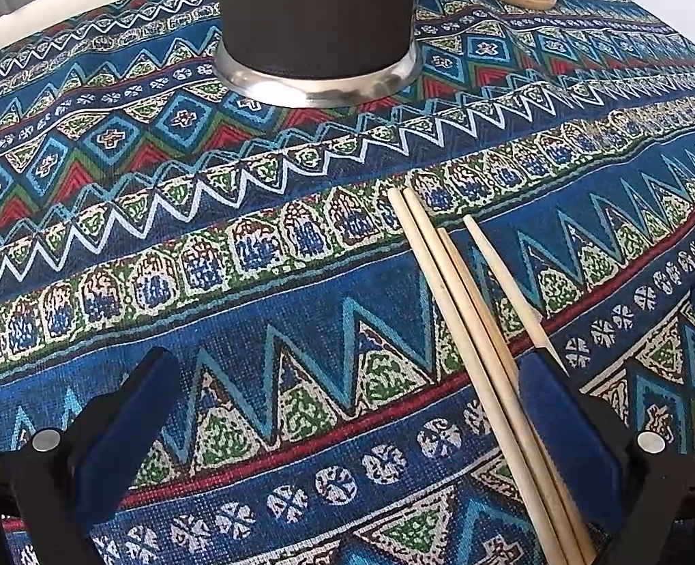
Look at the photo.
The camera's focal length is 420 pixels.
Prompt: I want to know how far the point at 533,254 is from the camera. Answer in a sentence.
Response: The distance between the lens and the point at 533,254 is 14.7 centimeters.

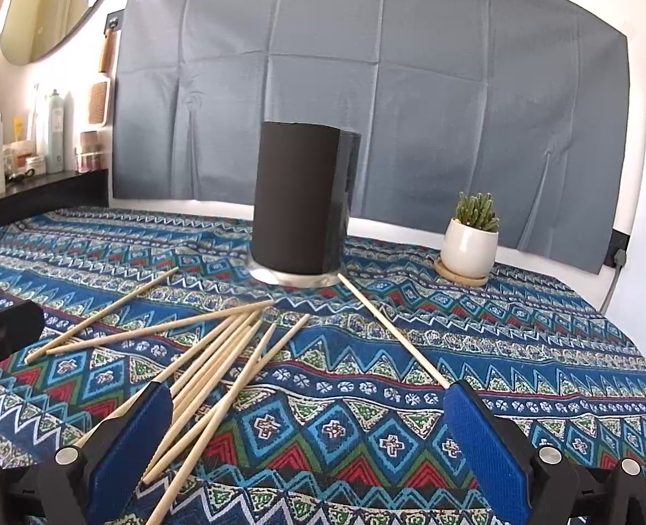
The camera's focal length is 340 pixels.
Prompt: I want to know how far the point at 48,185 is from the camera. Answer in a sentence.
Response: The distance between the lens and the point at 48,185 is 49.7 centimeters.

